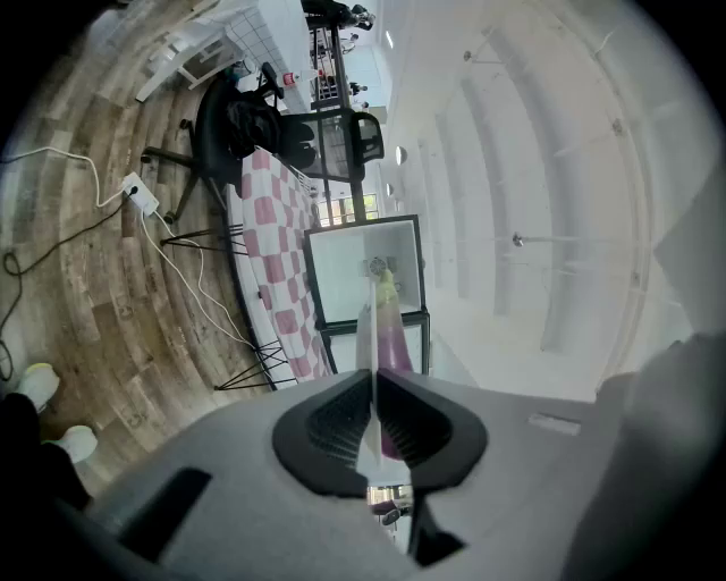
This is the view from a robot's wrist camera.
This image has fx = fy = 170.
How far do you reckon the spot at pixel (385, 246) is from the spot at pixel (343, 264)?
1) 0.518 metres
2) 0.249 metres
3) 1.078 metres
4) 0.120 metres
2
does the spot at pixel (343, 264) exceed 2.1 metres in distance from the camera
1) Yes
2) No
2
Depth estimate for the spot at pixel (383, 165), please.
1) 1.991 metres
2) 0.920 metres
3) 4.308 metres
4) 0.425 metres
3
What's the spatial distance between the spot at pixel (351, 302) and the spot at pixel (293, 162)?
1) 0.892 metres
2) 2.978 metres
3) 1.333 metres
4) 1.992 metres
1
